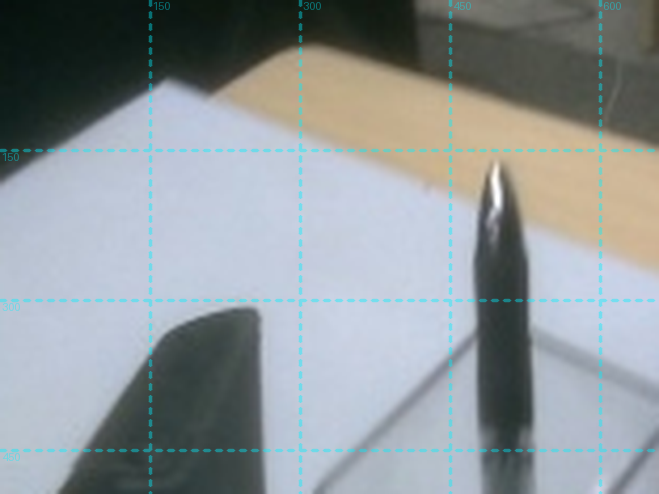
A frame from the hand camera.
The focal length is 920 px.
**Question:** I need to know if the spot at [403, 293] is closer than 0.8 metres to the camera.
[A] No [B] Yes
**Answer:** B

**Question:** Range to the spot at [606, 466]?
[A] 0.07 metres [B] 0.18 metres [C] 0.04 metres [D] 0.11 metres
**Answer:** B

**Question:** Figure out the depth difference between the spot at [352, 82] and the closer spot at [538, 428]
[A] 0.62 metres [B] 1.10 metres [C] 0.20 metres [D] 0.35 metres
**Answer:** D

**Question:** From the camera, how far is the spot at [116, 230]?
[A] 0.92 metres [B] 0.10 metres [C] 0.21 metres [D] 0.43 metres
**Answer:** D

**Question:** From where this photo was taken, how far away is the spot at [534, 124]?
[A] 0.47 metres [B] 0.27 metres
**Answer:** A

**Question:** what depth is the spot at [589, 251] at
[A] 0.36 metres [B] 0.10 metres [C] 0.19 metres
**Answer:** A

